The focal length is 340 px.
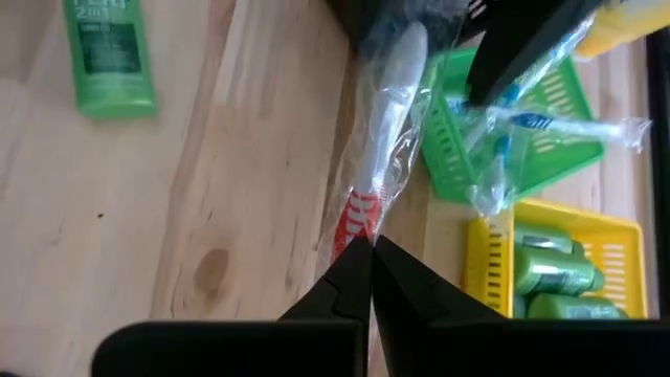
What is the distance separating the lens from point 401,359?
0.072 m

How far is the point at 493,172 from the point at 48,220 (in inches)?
10.83

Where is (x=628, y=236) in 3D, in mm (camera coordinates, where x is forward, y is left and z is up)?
(296, -253, -41)

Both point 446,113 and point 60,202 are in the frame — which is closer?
point 60,202

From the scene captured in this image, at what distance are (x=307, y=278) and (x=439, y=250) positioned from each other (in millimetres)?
115

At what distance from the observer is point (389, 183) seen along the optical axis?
10.9cm

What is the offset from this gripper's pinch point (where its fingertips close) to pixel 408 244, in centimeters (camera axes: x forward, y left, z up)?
(16.5, -4.4, -2.6)

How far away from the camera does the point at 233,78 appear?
24.3 centimetres

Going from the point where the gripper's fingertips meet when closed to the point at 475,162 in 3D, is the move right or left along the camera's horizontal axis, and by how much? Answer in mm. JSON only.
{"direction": "right", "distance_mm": 85}

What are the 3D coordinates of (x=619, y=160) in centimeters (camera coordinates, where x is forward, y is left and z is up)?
(40.8, -33.8, 3.5)

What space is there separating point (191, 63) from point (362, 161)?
0.610ft

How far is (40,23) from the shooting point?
203mm

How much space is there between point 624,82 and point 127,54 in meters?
0.562

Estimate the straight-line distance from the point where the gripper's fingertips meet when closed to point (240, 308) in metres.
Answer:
0.146

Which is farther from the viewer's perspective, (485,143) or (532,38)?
(485,143)

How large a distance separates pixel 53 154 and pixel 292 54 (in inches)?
6.66

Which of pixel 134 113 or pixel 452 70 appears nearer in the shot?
pixel 134 113

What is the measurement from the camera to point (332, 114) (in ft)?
0.878

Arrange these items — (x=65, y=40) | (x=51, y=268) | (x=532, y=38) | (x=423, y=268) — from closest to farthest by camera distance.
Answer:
1. (x=423, y=268)
2. (x=532, y=38)
3. (x=51, y=268)
4. (x=65, y=40)

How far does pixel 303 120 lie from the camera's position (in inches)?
10.14

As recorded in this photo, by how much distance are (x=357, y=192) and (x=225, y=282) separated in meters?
0.149

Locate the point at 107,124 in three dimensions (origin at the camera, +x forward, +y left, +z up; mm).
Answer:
(207, 145, 40)

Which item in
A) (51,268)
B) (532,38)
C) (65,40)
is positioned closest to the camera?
(532,38)

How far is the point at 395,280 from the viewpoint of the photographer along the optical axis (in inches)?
2.89

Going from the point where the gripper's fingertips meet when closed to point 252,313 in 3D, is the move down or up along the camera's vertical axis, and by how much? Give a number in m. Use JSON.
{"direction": "down", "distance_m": 0.063}

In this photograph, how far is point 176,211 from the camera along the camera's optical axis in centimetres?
21.4

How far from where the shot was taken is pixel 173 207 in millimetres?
214
